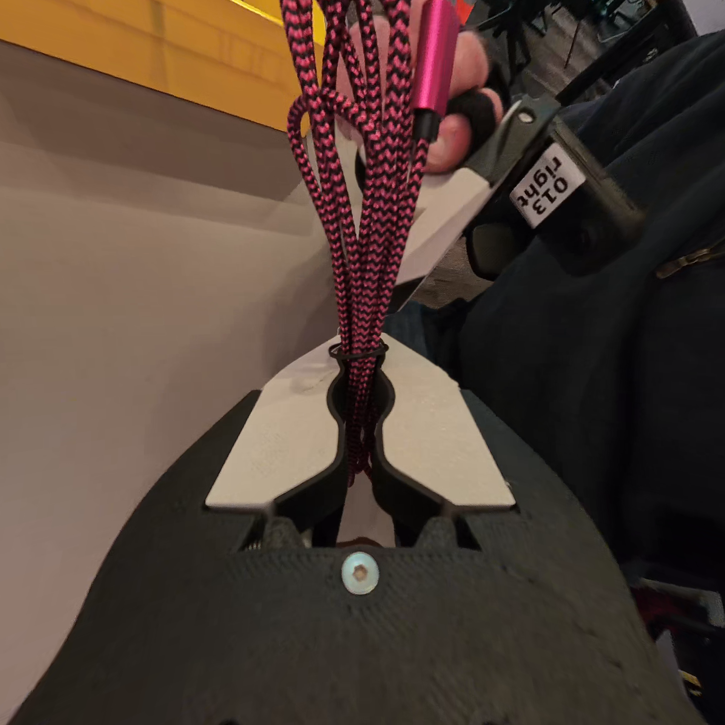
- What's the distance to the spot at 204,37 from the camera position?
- 236 mm
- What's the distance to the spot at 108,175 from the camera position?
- 248 mm
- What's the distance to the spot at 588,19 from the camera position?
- 3070 mm
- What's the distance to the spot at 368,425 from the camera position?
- 119 mm
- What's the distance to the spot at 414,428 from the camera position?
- 80 mm
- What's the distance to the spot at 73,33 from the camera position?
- 227 mm
